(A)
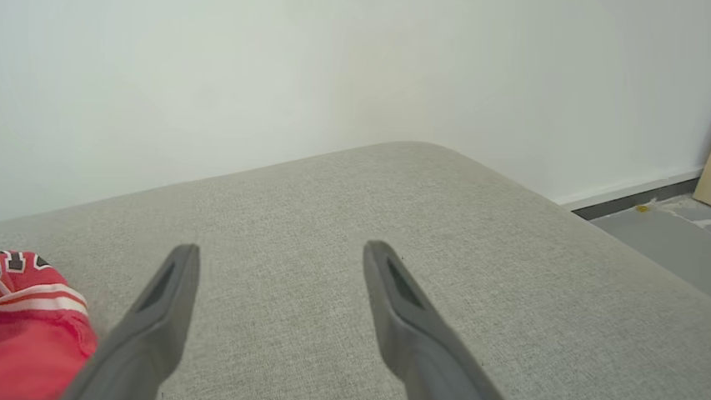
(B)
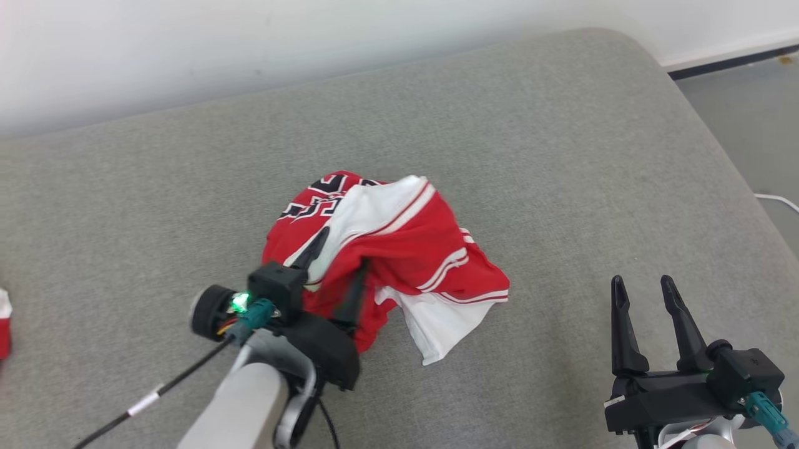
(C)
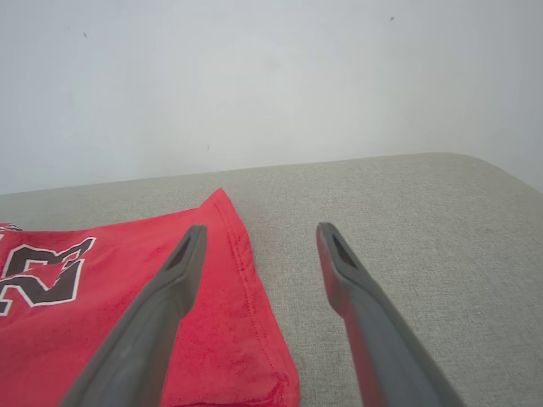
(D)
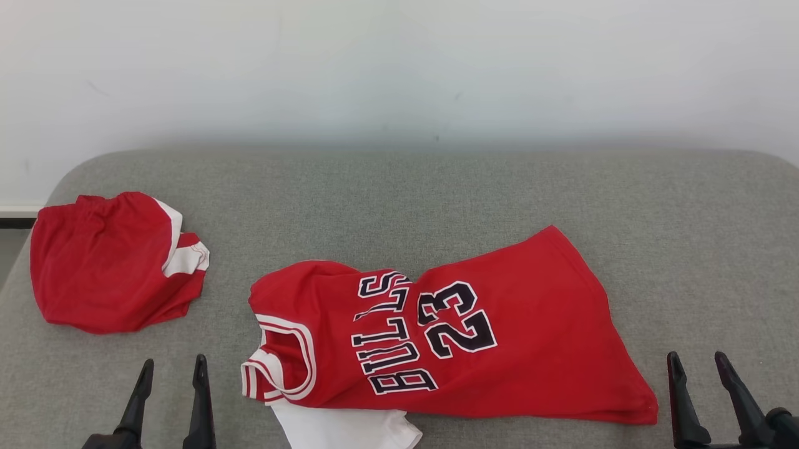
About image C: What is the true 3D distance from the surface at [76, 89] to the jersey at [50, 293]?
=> Around 53.5 cm
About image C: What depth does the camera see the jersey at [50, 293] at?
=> Around 21.0 cm
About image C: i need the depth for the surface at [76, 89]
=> Around 58.1 cm
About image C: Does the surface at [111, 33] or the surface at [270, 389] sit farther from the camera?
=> The surface at [111, 33]
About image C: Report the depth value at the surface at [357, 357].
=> Around 6.9 cm
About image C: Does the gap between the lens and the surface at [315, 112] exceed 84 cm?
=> No
